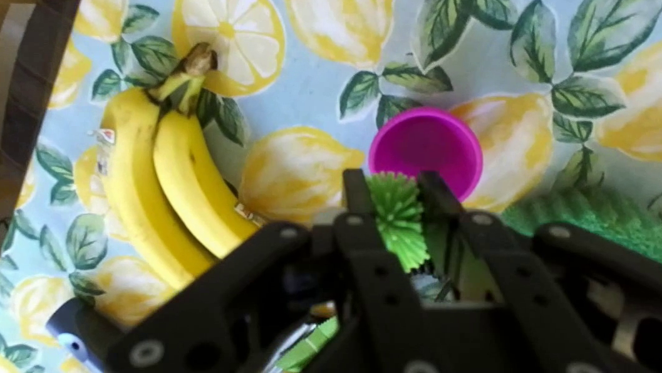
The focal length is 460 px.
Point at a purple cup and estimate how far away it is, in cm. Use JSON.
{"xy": [424, 141], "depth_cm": 27.0}
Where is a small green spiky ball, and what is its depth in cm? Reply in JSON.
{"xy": [394, 189], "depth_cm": 16.7}
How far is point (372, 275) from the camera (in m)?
0.097
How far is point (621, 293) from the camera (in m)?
0.103
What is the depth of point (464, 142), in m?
0.254
